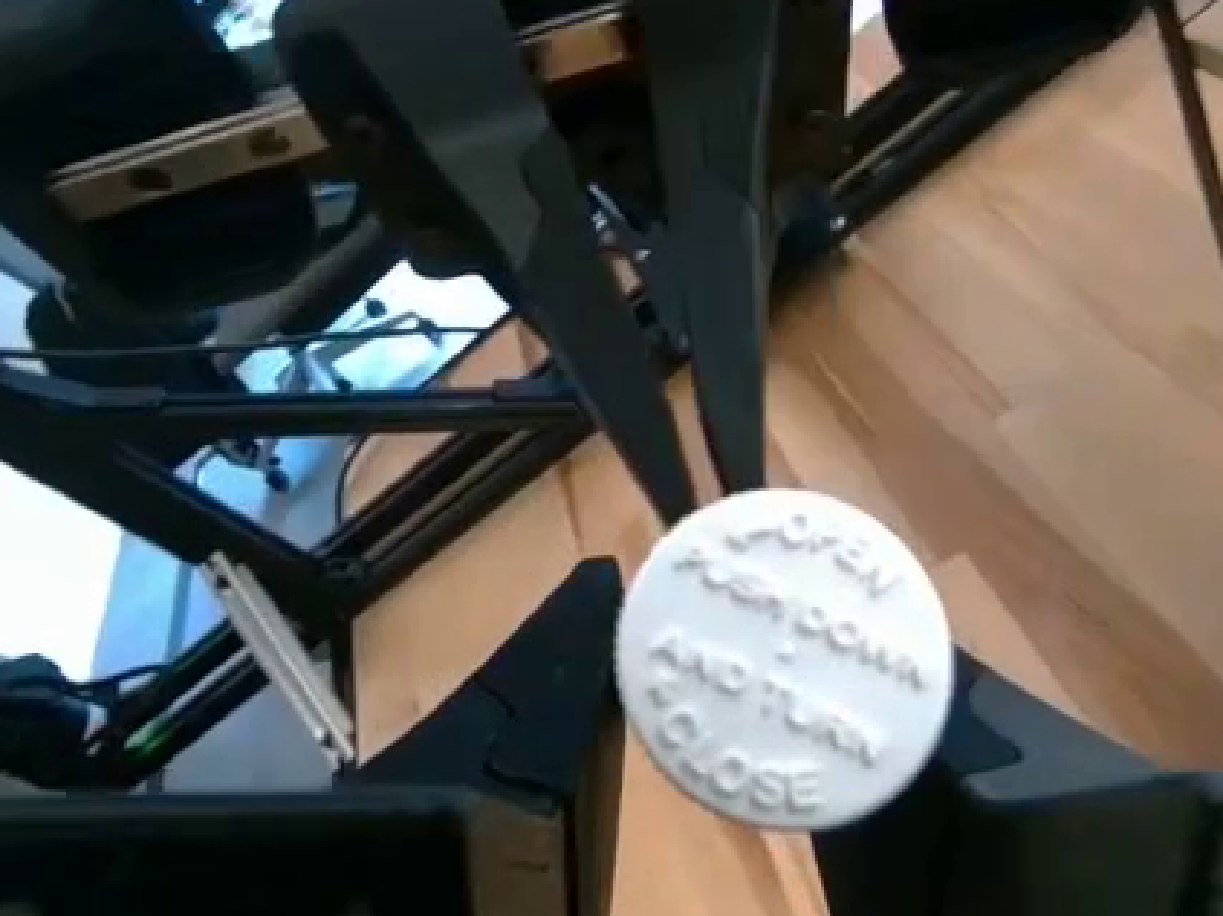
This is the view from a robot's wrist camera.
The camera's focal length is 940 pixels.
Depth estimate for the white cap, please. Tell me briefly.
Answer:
About 6.7 cm.
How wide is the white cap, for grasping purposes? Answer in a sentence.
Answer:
It's about 2.3 cm across.
